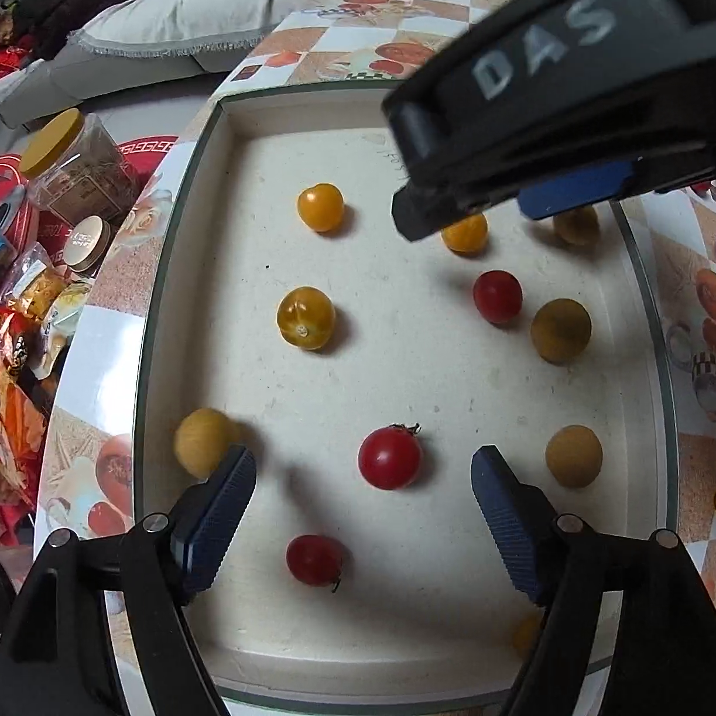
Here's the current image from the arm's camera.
**I'm wondering whether the yellow tomato @ (305,318) is less wide than 2 in. True or false?**
true

**Jaw opening for the red cherry tomato @ (390,452)? Reply in plain English.**
The red cherry tomato @ (390,452): about 0.8 in.

**Determine the distance from the yellow tomato @ (305,318) to the red cherry tomato @ (390,452). Reply in plain English.**
Roughly 2.2 in.

